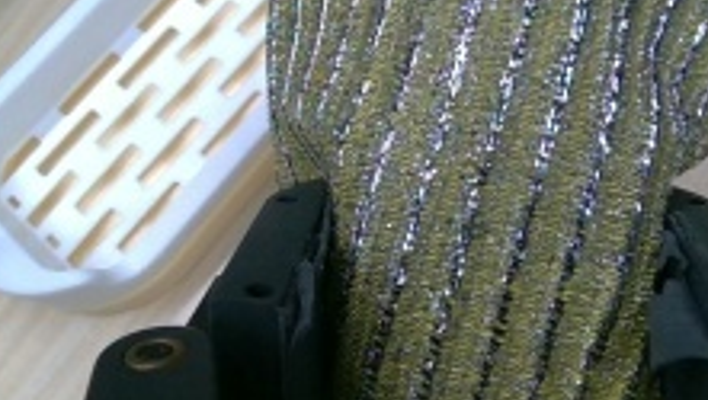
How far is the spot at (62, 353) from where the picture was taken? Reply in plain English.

In this image, the depth of the spot at (62, 353) is roughly 19.4 cm.

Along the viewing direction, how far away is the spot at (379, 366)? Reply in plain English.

As far as I can tell, the spot at (379, 366) is 8.4 cm from the camera.

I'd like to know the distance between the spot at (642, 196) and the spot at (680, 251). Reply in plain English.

The distance of the spot at (642, 196) from the spot at (680, 251) is about 1.0 cm.

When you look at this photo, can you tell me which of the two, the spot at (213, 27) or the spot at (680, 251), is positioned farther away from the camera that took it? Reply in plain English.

Between the spot at (680, 251) and the spot at (213, 27), the one that lies farther from the camera is the spot at (213, 27).

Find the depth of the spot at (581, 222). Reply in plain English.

The distance from the camera to the spot at (581, 222) comes out to 8.0 cm.

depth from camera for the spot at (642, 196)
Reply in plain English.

Measured from the camera, the spot at (642, 196) is 8.0 cm away.

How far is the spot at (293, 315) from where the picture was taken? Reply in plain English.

The distance between the lens and the spot at (293, 315) is 7.6 cm.

